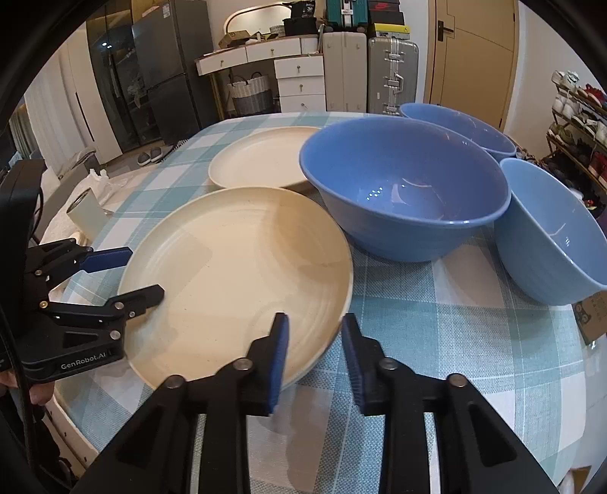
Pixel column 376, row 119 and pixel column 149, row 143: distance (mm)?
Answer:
2967 mm
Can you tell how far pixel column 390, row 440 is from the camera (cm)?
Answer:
4.6 cm
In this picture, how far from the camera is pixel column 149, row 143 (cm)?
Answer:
196.7 cm
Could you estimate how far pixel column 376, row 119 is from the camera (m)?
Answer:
0.216 m
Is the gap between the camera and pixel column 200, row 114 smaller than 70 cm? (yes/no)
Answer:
No
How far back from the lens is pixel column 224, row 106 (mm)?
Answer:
1763 mm
